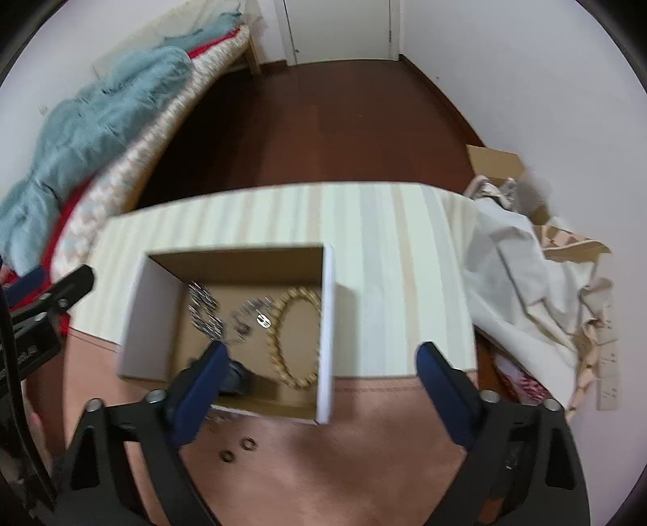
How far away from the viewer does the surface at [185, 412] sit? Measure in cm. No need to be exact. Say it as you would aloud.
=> Six centimetres
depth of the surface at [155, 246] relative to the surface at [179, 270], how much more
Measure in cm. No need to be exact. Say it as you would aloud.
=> Six centimetres
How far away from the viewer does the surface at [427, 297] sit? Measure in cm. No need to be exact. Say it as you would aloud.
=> Twenty-two centimetres
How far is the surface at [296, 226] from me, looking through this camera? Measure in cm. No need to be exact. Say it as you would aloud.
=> Twenty-seven centimetres
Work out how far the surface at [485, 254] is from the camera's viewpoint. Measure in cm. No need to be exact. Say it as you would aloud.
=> Fifty-four centimetres
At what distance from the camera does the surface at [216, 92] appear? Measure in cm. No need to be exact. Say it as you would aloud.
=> One hundred forty-seven centimetres
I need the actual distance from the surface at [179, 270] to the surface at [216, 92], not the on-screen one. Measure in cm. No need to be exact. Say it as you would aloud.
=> Two hundred five centimetres
